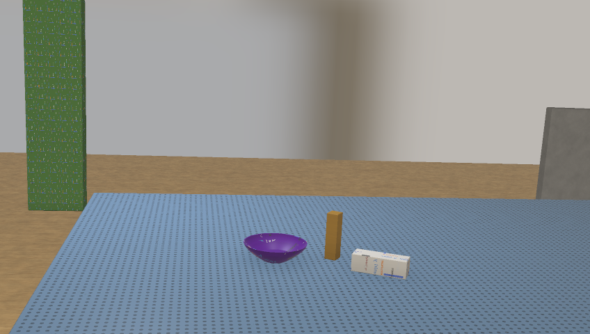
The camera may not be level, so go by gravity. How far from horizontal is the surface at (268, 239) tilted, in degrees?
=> Roughly 49 deg.
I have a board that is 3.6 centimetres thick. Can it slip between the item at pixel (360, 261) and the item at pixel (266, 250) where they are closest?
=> Yes.
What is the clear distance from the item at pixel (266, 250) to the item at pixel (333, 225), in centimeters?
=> Roughly 3.1 centimetres.
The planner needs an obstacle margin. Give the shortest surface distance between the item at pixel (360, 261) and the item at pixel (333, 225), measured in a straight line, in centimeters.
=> Roughly 3.6 centimetres.
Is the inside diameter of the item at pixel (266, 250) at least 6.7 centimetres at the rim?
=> Yes.
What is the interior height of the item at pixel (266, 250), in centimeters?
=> Roughly 2.1 centimetres.
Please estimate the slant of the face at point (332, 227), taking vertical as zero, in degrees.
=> Roughly 0 deg.
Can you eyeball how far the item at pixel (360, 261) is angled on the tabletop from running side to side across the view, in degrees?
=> Roughly 19 deg.
